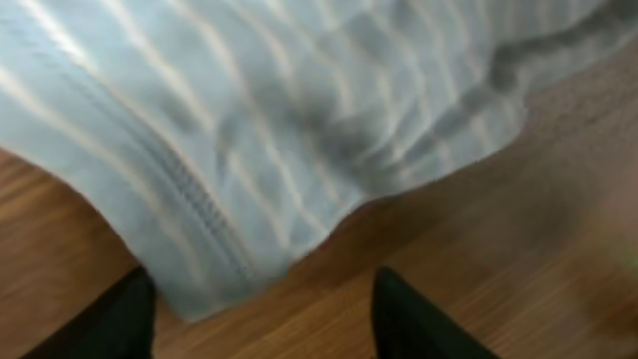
Prompt: What's the remaining forward stroke to the striped cloth at pixel 249,60, in cm? Round it.
Response: 2 cm

Prompt: Vertically, in the gripper's view, how far is the striped cloth at pixel 249,60 from the jaws' center line, in cm? Round it.
Response: up 5 cm

